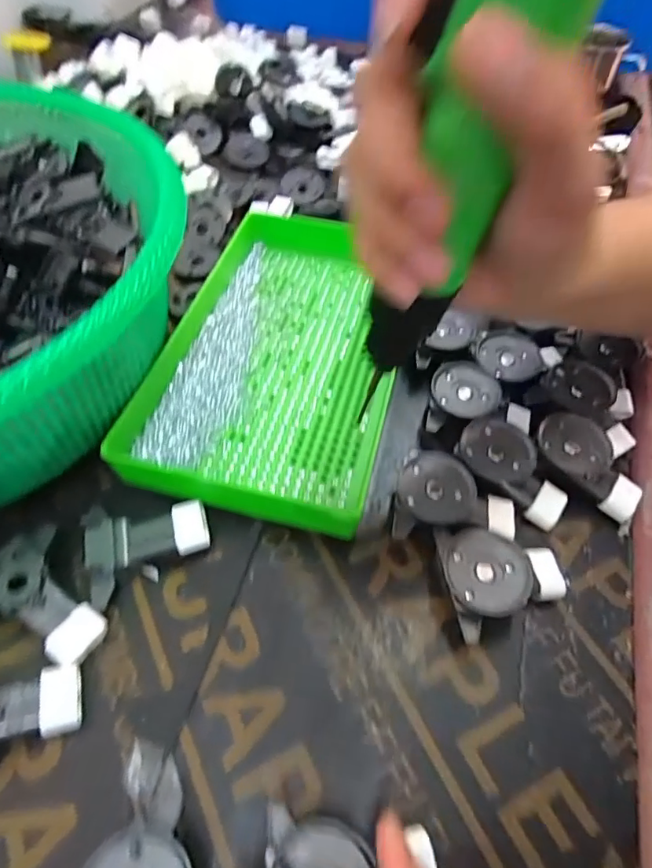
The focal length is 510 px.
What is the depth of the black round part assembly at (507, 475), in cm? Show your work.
Edges: (466, 426), (565, 509)
Real size ≈ 7.5 cm
Size in pixels = sqrt((565 - 466)^2 + (509 - 426)^2) = 129 px
Depth = focal length * real size / size in pixels = 510 * 7.5 / 129 = 29.7 cm
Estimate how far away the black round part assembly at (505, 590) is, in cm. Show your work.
Edges: (436, 530), (474, 645)
Real size ≈ 6.3 cm
Size in pixels = sqrt((474 - 436)^2 + (645 - 530)^2) = 121 px
Depth = focal length * real size / size in pixels = 510 * 6.3 / 121 = 26.6 cm
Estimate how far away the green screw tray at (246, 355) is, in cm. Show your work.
Edges: (298, 215), (223, 510)
Real size ≈ 21.0 cm
Size in pixels = sqrt((298 - 223)^2 + (510 - 215)^2) = 304 px
Depth = focal length * real size / size in pixels = 510 * 21.0 / 304 = 35.2 cm
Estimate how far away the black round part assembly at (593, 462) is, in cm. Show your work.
Edges: (540, 423), (640, 499)
Real size ≈ 7.4 cm
Size in pixels = sqrt((640 - 540)^2 + (499 - 423)^2) = 126 px
Depth = focal length * real size / size in pixels = 510 * 7.4 / 126 = 30.0 cm
